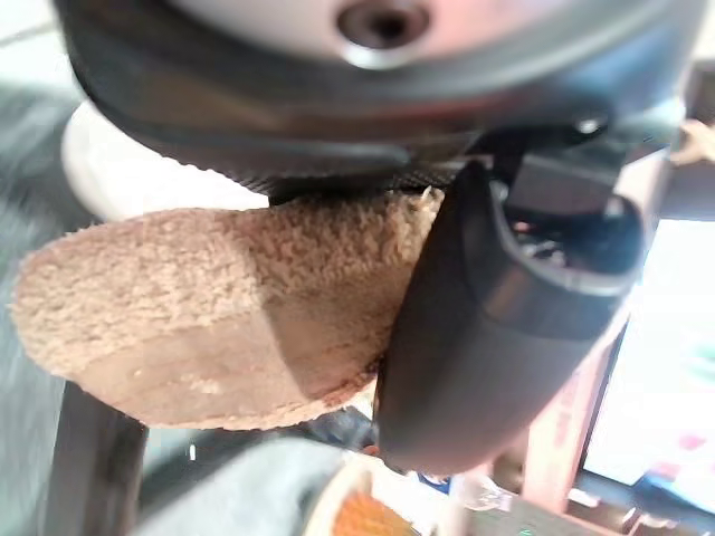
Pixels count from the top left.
What's the straight distance from the point at (514, 364) over to the point at (94, 319)? Give it in centimeters. No need to be exact.
~9 centimetres
Tell me the distance from the viewpoint to the point at (398, 422). Give it in centimeters. No need to be exact.
~8 centimetres
the point at (247, 35) or the point at (514, 364) nearer to camera
the point at (247, 35)
what is distance between the point at (247, 35) and the point at (201, 323)
Give it in centimeters. No need to be exact.
~6 centimetres
Give an estimate of the distance between the point at (398, 422) and the point at (104, 275). Give it in centimeters. No need to be exact.
~8 centimetres
